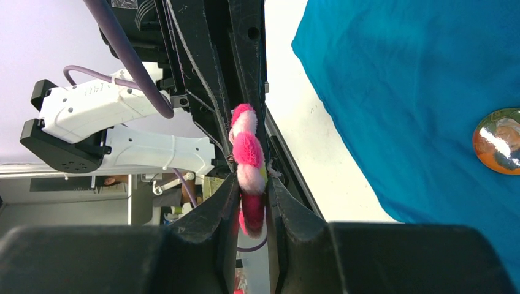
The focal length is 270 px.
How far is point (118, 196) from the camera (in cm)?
305.7
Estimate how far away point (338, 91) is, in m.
0.36
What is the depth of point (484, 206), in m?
0.19
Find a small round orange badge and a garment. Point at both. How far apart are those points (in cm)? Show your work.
Small round orange badge: at (497, 131), depth ≈ 17.7 cm
Garment: at (410, 61), depth ≈ 24.7 cm
Offset across the image ≈ 7.2 cm
Depth offset = 24.7 − 17.7 = 7.0 cm
Straight-line distance = √(offset across the image² + depth offset²) = √(7.2² + 7.0²) = 10.0 cm
